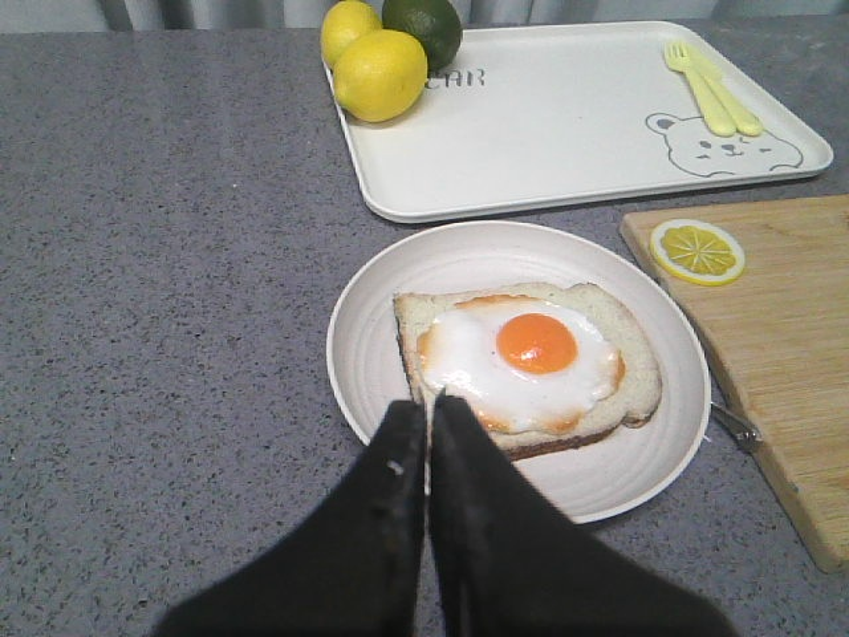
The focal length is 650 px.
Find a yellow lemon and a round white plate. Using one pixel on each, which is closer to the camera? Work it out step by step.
Yellow lemon: pixel (381, 72), depth: about 49.1 cm
Round white plate: pixel (597, 481), depth: about 31.2 cm
Compare the depths: 31.2 < 49.1
Closer to the camera: round white plate
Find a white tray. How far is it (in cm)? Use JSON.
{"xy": [544, 116], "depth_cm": 55.3}
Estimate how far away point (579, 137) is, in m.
0.534
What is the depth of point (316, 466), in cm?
31.4
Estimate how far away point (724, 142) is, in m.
0.538
